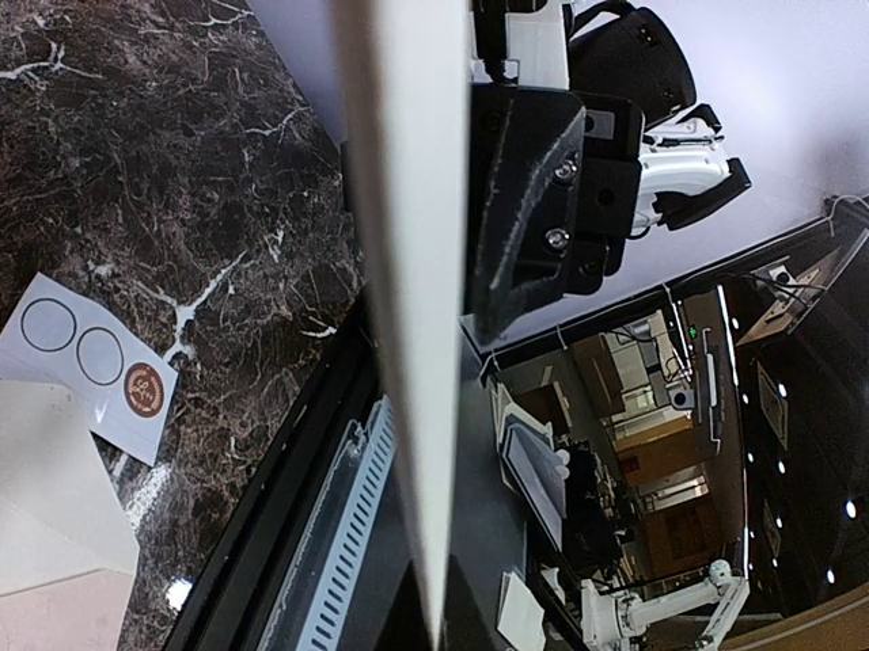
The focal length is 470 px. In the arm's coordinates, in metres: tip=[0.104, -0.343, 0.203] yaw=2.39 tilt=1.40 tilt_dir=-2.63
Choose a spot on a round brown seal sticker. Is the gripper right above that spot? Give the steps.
Round brown seal sticker: at (143, 385)
Going straight down, the gripper lands at: (87, 586)
Gap right in the image ≈ -0.010 m (measured parallel to the ground, though from here the point appears right of the landing spot)
Gap up in the image ≈ 0.121 m
Image right, in the arm's axes = (cos(yaw), sin(yaw)) = (cos(2.39), sin(2.39)) = (-0.731, 0.683)
Image up, in the arm's axes = (-sin(yaw), cos(yaw)) = (-0.683, -0.731)
Move = gap right × image right + gap up × image up = -0.010 × (-0.731, 0.683) + 0.121 × (-0.683, -0.731) = (-0.075, -0.095) m
New position = tip + move = (0.104, -0.343) + (-0.075, -0.095) = (0.029, -0.438) m
Length of the move = √((-0.075)² + (-0.095)²) = 0.121 m
Lined up (within 0.02 m)? 0.121 ≥ 0.02, so no
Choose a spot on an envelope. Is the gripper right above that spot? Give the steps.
Envelope: at (68, 541)
Going straight down, the gripper lands at: (87, 586)
Gap right in the image ≈ -0.016 m
Gap up in the image ≈ 0.018 m
Image right, in the arm's axes = (cos(yaw), sin(yaw)) = (cos(2.39), sin(2.39)) = (-0.731, 0.683)
Image up, in the arm's axes = (-sin(yaw), cos(yaw)) = (-0.683, -0.731)
Move = gap right × image right + gap up × image up = -0.016 × (-0.731, 0.683) + 0.018 × (-0.683, -0.731) = (-0.001, -0.024) m
New position = tip + move = (0.104, -0.343) + (-0.001, -0.024) = (0.103, -0.367) m
Length of the move = √((-0.001)² + (-0.024)²) = 0.024 m
Lined up (within 0.02 m)? 0.024 ≥ 0.02, so no
